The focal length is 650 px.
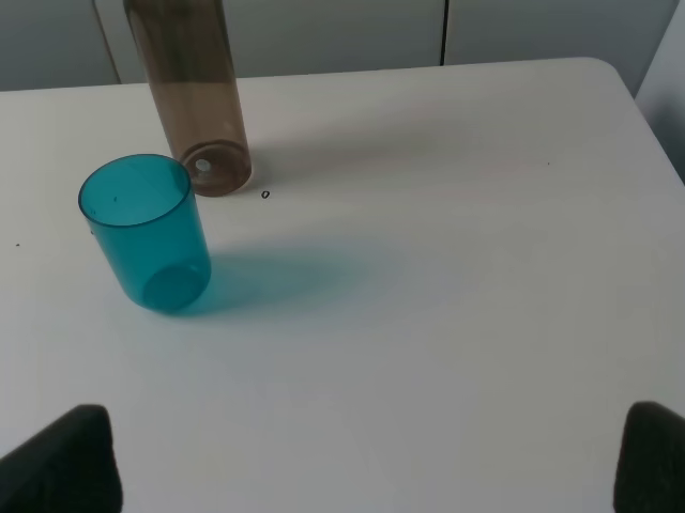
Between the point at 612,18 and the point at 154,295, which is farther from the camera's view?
the point at 612,18

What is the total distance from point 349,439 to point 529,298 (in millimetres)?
165

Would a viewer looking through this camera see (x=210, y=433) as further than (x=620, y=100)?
No

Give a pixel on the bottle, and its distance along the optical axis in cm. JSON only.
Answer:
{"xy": [194, 96], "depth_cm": 45.3}

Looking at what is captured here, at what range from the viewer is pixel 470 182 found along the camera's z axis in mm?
537

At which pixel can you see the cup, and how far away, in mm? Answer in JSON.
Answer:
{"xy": [146, 231], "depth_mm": 384}

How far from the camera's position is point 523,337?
439 millimetres

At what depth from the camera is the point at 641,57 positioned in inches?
29.82

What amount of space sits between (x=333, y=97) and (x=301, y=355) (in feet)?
0.933

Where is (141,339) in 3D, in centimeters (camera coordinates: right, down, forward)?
(-13.7, 5.4, 44.2)

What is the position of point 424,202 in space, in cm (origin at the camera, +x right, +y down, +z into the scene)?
(6.4, -4.5, 52.3)

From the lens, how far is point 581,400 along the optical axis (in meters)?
0.409

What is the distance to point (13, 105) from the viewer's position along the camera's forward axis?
608mm

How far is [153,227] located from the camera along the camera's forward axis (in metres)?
0.384

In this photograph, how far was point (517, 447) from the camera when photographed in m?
0.389

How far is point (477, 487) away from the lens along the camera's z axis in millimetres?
373

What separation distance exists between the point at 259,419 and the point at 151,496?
7.3 cm

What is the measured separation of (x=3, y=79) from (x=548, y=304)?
25.89 inches
